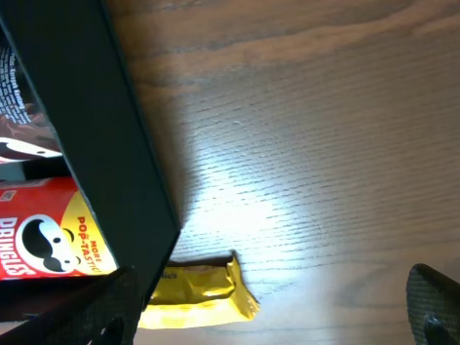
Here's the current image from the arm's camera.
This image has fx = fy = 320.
Only counting the approach direction, the yellow packet is forward of the fingertip plane by 11.7 cm.
The lateral offset of the yellow packet from the gripper fingertips is 5.5 cm to the left.
For pointing at the yellow packet, the required shift in the wrist image is down.
